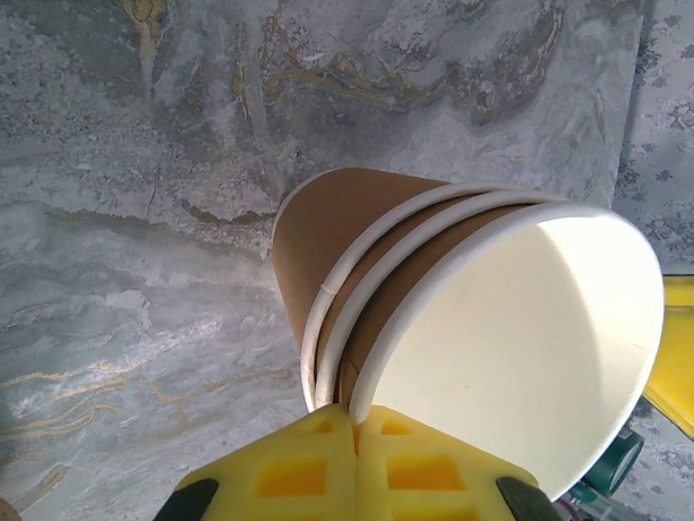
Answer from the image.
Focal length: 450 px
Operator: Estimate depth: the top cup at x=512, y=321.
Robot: 5.2 inches
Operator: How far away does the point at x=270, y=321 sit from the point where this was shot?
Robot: 7.8 inches
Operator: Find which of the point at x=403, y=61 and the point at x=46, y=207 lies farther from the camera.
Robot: The point at x=403, y=61
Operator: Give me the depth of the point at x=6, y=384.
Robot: 5.5 inches
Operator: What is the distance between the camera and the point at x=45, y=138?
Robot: 5.1 inches
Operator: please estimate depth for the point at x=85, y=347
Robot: 5.9 inches
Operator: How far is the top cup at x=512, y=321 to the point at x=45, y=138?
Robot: 5.8 inches
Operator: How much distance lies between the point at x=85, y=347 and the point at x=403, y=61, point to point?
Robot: 7.0 inches
